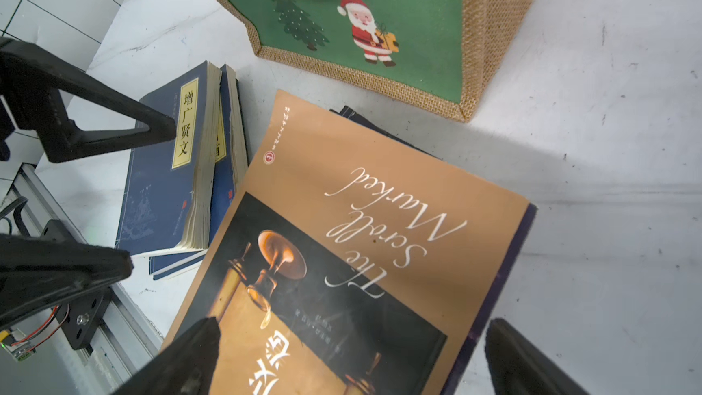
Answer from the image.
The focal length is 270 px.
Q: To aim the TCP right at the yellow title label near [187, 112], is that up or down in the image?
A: up
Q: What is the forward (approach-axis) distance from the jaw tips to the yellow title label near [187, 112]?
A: ~0.224 m
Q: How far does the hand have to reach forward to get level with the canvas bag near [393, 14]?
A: ~0.134 m
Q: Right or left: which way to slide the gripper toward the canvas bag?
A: right
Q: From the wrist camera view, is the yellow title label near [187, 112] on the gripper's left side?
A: yep
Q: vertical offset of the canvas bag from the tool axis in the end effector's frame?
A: up 0.097 m
